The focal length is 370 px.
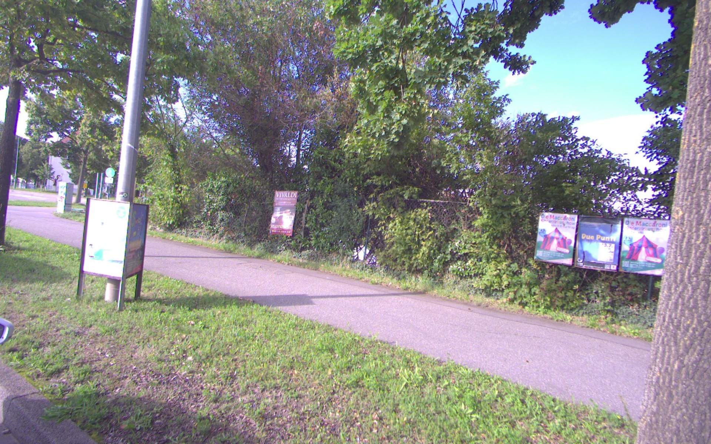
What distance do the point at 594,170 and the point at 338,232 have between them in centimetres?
539

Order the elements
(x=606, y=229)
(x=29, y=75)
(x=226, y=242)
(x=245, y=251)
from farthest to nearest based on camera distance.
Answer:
(x=226, y=242), (x=245, y=251), (x=29, y=75), (x=606, y=229)

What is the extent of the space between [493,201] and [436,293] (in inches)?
80.9

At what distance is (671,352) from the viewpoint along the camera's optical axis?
4933 millimetres

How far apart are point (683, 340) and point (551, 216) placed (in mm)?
2523

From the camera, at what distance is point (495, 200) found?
278 inches

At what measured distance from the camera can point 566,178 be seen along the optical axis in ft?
22.2

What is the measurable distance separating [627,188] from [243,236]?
30.0 ft

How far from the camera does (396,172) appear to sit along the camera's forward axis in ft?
29.9

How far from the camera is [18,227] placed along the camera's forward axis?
1106 cm

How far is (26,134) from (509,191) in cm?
3284

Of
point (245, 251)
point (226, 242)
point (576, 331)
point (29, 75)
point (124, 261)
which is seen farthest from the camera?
point (226, 242)

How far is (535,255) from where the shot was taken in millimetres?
6994

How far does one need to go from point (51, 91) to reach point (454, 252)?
10.2 meters

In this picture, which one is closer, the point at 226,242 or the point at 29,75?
the point at 29,75

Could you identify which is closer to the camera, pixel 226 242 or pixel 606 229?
pixel 606 229

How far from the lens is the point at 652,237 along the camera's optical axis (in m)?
5.88

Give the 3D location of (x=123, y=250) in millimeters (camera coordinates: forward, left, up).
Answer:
(4263, 2730, -204)

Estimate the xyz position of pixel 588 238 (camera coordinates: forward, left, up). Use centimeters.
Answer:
(627, -397, -10)

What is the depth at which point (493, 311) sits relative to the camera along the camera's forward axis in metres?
6.31

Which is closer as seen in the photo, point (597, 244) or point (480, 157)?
point (597, 244)

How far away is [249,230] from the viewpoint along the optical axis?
10792 millimetres

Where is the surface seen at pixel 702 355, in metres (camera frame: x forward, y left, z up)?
(4.96, -4.69, -1.62)
